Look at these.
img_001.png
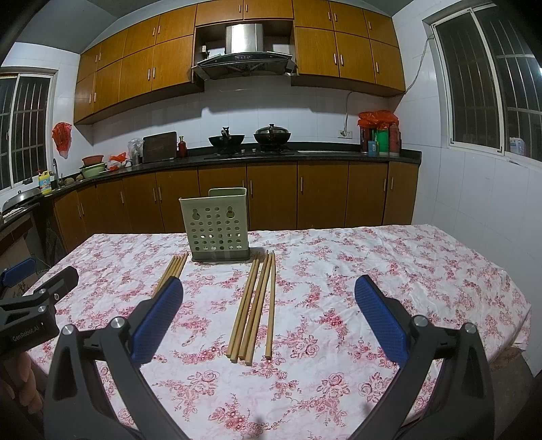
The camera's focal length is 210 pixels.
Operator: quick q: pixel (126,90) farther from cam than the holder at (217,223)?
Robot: Yes
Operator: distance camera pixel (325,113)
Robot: 189 centimeters
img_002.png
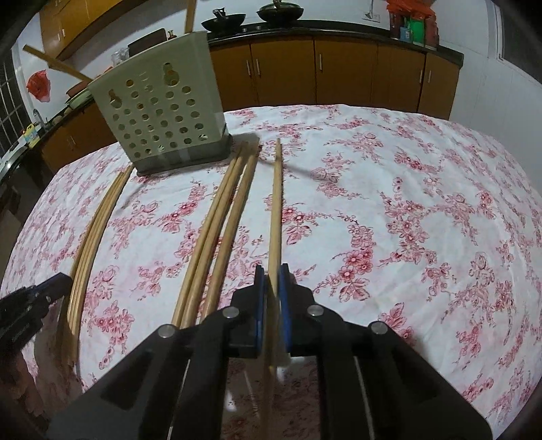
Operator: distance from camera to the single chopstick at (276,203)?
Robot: 17 centimeters
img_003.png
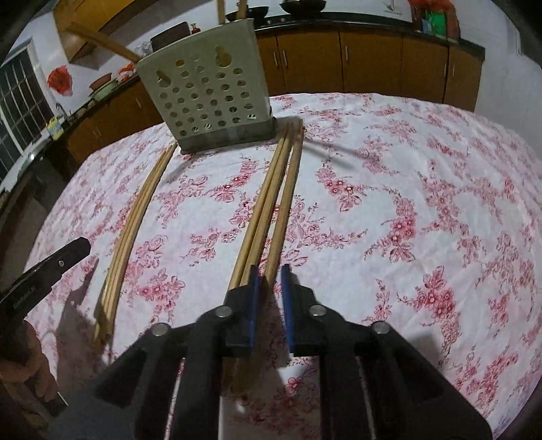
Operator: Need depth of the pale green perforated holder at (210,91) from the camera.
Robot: 19 centimeters
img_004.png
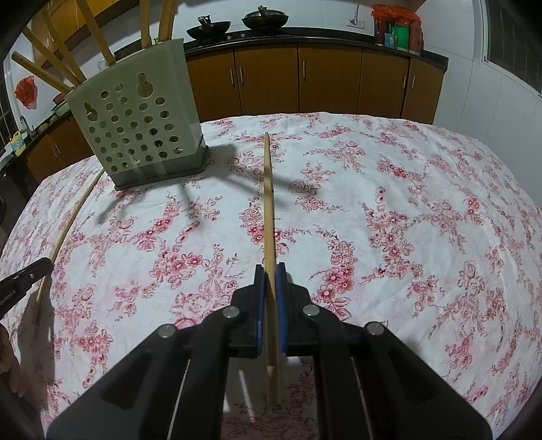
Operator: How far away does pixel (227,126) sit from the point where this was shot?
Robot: 29 centimeters
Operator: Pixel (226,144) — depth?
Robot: 25 centimeters
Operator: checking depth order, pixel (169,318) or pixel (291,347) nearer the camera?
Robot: Pixel (291,347)
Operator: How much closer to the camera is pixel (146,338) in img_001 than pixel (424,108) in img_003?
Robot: 18 centimeters
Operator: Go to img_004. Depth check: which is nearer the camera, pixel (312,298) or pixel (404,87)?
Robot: Pixel (312,298)
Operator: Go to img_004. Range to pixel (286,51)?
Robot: 93 centimeters
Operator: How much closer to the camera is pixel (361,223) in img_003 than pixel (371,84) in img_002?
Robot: 90 centimeters
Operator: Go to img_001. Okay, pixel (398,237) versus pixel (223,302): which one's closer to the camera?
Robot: Pixel (223,302)
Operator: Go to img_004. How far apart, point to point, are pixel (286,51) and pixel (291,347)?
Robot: 137 centimeters
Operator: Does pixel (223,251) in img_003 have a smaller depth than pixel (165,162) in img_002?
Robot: Yes
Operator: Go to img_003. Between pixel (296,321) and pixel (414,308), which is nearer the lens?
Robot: Pixel (296,321)
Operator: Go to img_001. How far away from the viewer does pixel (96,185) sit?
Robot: 149 centimeters
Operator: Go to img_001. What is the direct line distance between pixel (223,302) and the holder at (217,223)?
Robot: 16 centimeters
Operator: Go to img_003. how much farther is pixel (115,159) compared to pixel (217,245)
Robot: 17 centimeters
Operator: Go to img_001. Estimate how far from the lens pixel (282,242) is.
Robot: 52 centimeters
